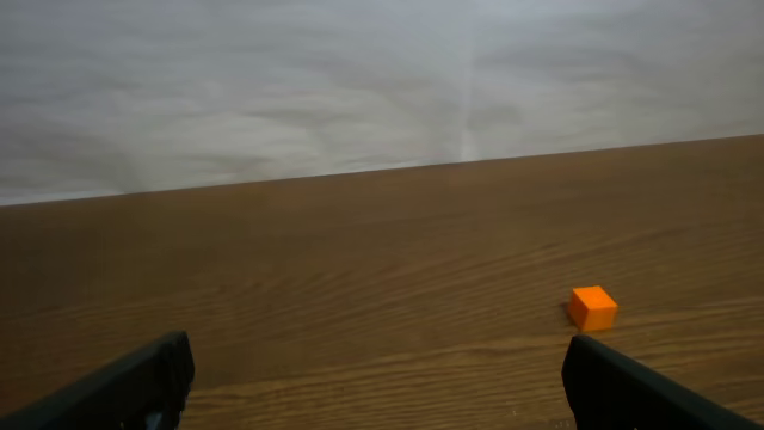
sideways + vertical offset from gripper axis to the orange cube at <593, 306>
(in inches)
right: 6.7, down: 5.3
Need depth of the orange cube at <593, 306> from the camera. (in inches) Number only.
12.6
